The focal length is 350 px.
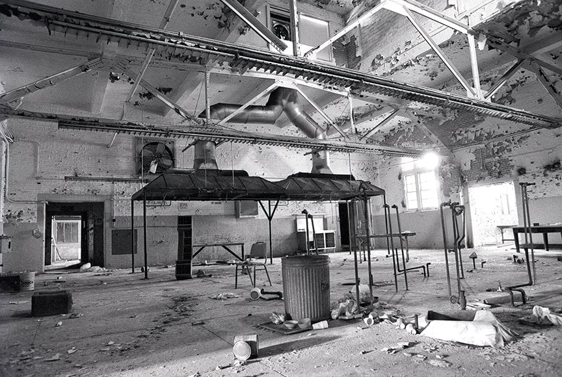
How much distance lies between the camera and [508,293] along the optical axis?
4523 millimetres

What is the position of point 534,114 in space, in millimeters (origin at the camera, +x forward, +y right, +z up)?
(7875, 5774, 1697)

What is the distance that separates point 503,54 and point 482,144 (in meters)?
3.80

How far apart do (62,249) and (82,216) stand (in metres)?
6.33

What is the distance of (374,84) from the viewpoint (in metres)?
5.45

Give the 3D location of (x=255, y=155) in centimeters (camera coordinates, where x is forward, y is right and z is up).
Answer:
(1380, -103, 131)

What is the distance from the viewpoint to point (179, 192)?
8.34m

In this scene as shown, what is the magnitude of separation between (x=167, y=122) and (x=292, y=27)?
29.0 ft

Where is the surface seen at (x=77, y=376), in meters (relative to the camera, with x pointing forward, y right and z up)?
(2.63, -1.55, -1.44)

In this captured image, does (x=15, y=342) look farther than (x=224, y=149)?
No

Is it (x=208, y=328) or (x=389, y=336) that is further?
(x=208, y=328)

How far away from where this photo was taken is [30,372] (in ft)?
9.00

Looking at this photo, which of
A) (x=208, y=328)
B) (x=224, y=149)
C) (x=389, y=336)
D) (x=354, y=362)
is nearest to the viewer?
(x=354, y=362)

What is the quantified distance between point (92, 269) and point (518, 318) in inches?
437

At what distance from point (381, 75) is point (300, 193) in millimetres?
3983

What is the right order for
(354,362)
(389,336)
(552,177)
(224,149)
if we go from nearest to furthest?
1. (354,362)
2. (389,336)
3. (552,177)
4. (224,149)

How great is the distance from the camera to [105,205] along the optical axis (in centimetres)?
1142

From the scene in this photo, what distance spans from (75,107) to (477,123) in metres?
13.7

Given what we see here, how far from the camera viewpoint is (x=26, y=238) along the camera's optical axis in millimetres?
10242

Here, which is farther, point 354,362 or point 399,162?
point 399,162

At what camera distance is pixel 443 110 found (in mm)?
12531

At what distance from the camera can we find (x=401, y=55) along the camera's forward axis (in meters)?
8.88

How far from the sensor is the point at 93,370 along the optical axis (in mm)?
2756
